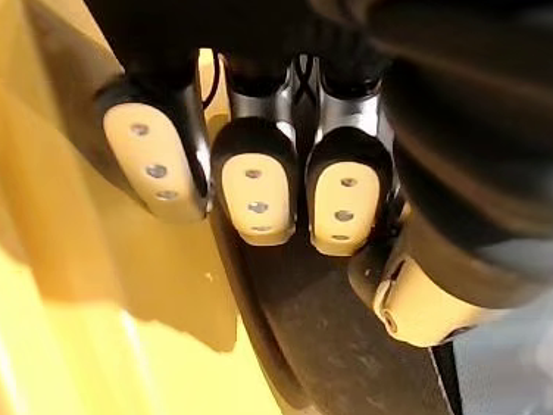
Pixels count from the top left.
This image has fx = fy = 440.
Operator: How far away does the point at (x=247, y=162) sit from the point where this was shot?
Robot: 10.5 centimetres
Operator: For the log: distance between the point at (x=12, y=334) and the point at (x=247, y=162)?
Robot: 5.6 centimetres
Operator: Estimate the distance that separates the point at (x=188, y=412) and the point at (x=468, y=215).
Robot: 7.6 centimetres
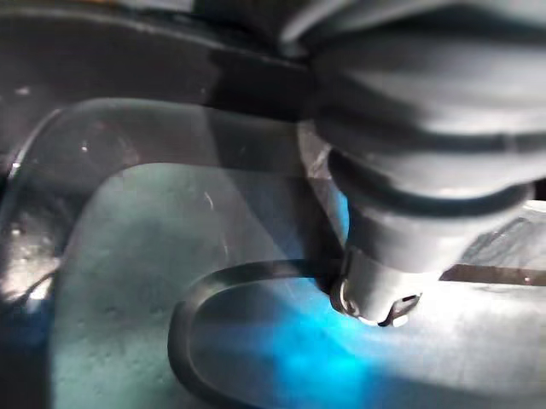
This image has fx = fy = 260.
Operator: How far away does the point at (x=485, y=115) sit from the point where this was shot?
Robot: 5.4 centimetres
Operator: For the log: distance between the point at (x=86, y=283) and the point at (x=128, y=249)?
Robot: 2.5 centimetres
Operator: Estimate the distance that separates the point at (x=485, y=115) and the point at (x=235, y=150).
Robot: 9.6 centimetres
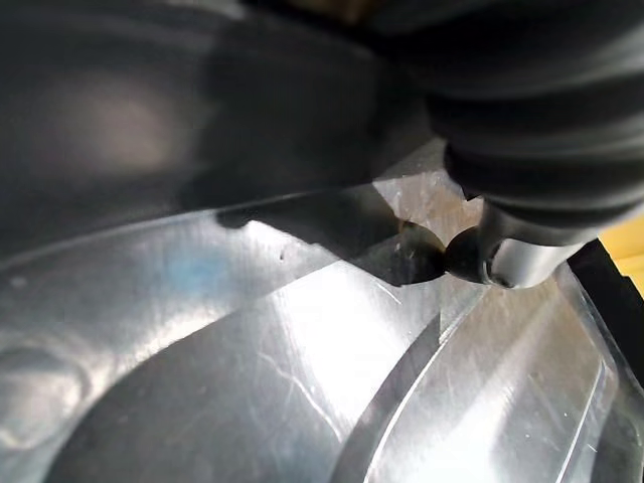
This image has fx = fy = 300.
Operator: How far away does the point at (x=465, y=153) sit from the point where this was shot?
Robot: 8.9 centimetres
Operator: For the log: distance between the point at (x=349, y=55) and the point at (x=252, y=447)?
Robot: 10.9 centimetres
Operator: Estimate the distance that separates the point at (x=38, y=52) and the point at (x=485, y=135).
Robot: 8.7 centimetres
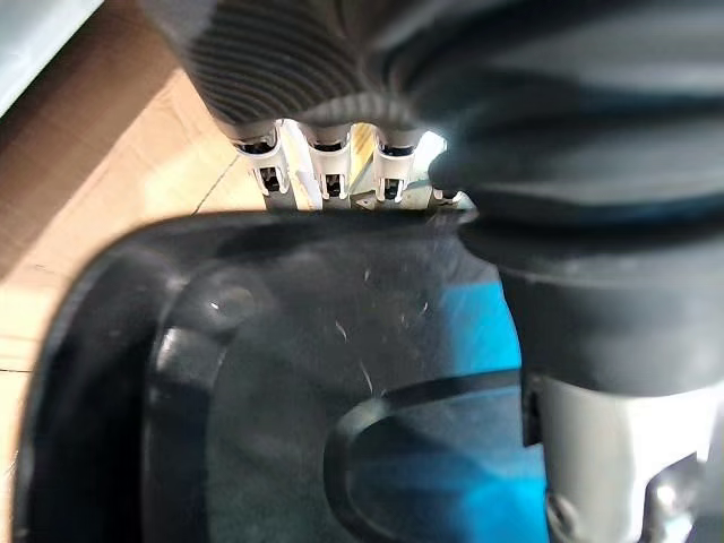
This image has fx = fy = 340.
Operator: How far away does the point at (x=548, y=197) sit from the point where this was shot?
Robot: 5.8 centimetres
Operator: For the log: distance between the point at (x=296, y=101) and the point at (x=460, y=135)?
Robot: 5.1 centimetres
Operator: Estimate the distance that separates the point at (x=647, y=513) and the point at (x=155, y=274).
Robot: 18.0 centimetres
